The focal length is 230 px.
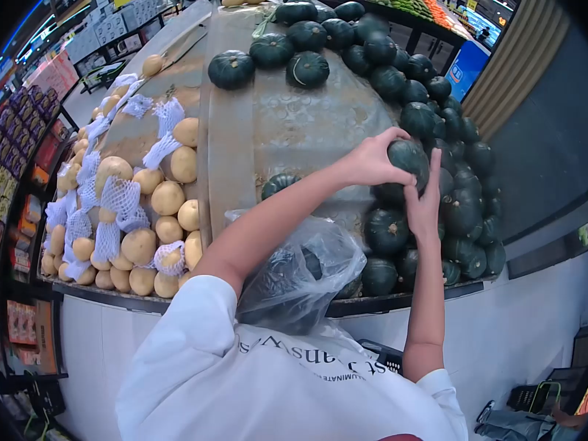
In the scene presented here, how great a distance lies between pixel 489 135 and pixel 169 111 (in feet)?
3.123

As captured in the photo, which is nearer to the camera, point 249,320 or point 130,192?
point 249,320

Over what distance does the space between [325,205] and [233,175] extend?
205mm

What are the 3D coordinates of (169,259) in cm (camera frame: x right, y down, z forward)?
(-23.5, 7.0, 37.6)

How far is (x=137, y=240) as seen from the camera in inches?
15.19

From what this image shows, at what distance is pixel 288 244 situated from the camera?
31.7 centimetres

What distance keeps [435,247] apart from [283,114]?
40.6 centimetres

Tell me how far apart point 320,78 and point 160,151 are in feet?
1.224

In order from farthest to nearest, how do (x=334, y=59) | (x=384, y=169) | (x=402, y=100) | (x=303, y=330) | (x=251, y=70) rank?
(x=402, y=100) → (x=334, y=59) → (x=251, y=70) → (x=303, y=330) → (x=384, y=169)

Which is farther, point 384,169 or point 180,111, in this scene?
point 180,111

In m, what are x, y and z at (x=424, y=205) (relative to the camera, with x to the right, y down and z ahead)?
(0.207, -0.026, 0.316)

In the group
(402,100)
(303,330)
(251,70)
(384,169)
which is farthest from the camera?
(402,100)

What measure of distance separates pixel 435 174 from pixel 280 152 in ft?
1.007

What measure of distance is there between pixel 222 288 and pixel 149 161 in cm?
34.1

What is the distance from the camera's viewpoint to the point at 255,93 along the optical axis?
45.0 cm

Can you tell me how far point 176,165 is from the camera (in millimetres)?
417

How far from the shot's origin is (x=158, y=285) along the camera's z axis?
40.2cm

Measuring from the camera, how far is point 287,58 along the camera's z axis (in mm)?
415

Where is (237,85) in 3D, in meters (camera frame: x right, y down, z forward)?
(-0.120, -0.289, 0.409)

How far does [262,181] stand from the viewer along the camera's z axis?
463mm

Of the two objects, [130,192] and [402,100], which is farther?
[402,100]

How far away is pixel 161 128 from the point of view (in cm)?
43.8

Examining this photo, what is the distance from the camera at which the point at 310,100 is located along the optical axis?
0.458m
